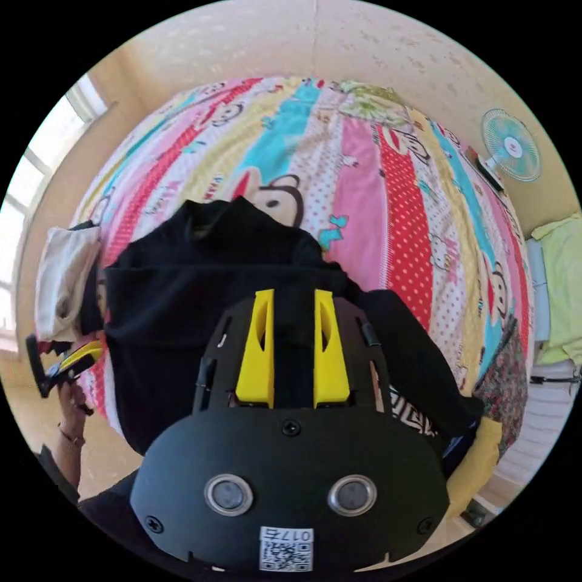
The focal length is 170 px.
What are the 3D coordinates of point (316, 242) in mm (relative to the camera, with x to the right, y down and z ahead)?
(50, -95, 287)

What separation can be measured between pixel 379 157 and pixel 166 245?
0.611 metres

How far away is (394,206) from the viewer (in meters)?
0.318

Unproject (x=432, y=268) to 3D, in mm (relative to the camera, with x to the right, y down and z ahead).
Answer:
(314, -60, 289)

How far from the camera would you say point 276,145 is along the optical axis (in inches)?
14.01

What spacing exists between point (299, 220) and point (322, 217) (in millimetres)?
47

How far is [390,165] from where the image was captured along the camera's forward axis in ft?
1.157

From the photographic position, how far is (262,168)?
33.9cm

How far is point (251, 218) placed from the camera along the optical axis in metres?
0.284

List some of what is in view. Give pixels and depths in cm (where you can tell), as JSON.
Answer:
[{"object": "green cover", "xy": [564, 285]}, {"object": "bedsheet", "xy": [388, 200], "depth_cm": 32.2}, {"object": "fan", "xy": [510, 146]}, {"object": "black long sleeve", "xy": [200, 285]}]

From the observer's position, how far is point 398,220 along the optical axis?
0.311m

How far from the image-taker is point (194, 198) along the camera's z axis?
1.084 ft

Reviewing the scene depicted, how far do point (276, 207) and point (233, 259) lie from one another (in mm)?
145

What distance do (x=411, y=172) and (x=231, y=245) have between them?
1.812 feet

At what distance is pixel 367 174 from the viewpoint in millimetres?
341
